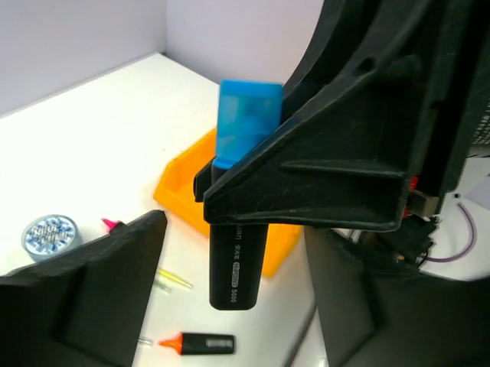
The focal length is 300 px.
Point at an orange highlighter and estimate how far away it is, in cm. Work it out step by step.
Location: (187, 343)
Edge pixels: (158, 344), (234, 344)
Apparent size = 234 - 158 = 76 px
True size ≈ 10.0 cm
Depth = focal length · true size / apparent size = 300 · 10.0 / 76 = 39.5 cm
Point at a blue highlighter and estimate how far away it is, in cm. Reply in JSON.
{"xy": [250, 105], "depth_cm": 11.7}
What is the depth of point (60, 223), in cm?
40.5
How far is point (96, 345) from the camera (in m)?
0.09
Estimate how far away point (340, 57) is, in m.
0.14
